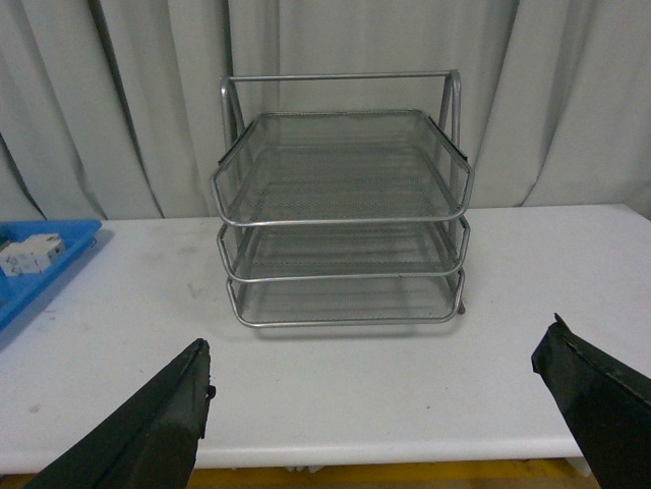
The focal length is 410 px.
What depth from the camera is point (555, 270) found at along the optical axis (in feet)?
1.927

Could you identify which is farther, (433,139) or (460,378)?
(433,139)

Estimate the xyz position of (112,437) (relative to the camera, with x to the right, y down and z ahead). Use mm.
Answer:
(-36, 32, 68)

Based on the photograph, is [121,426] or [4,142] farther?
[4,142]

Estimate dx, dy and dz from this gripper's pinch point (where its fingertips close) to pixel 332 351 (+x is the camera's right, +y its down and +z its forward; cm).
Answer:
(-0.1, 9.4, 36.1)

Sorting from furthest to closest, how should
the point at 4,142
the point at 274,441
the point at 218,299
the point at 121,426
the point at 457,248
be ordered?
the point at 4,142, the point at 218,299, the point at 457,248, the point at 274,441, the point at 121,426

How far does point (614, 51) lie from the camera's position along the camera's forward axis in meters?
0.581

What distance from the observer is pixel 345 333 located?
48.7cm

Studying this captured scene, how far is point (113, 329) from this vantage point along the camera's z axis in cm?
50.5

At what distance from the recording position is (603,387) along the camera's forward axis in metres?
0.079

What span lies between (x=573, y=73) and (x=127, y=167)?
2.392ft

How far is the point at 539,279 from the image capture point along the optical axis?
1.869 ft

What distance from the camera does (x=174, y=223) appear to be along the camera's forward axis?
2.433 ft

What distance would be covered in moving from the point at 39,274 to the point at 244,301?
0.336 meters

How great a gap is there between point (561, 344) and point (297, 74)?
0.614 m

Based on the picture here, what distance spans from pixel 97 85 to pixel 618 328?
801 millimetres

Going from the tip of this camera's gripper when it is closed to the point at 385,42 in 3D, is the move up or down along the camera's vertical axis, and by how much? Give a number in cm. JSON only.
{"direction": "up", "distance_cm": 33.0}

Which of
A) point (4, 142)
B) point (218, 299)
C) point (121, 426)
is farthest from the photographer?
point (4, 142)

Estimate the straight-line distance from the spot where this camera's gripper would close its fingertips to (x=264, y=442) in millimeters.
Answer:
313

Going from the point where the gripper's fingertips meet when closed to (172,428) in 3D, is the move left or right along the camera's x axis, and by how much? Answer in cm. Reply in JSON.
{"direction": "left", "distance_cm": 3.8}

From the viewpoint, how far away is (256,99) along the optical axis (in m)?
0.641

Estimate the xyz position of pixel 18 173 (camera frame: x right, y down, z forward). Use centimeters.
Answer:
(-55.4, -13.7, 72.3)

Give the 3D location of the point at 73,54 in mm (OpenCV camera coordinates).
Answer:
(-376, -290, 597)

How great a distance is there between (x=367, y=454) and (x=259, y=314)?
0.227 metres

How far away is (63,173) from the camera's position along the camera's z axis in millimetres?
707

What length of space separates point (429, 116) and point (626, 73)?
297 millimetres
